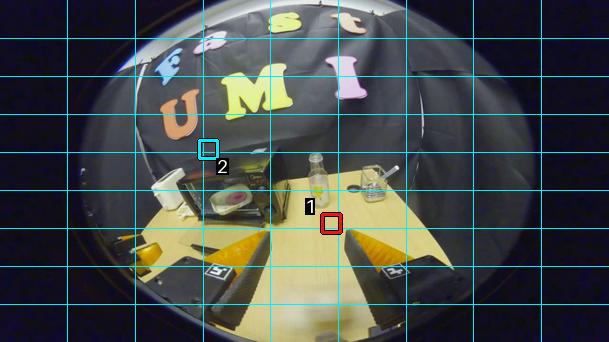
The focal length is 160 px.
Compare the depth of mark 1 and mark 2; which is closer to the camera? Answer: mark 1
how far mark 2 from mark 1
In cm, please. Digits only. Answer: 72.3
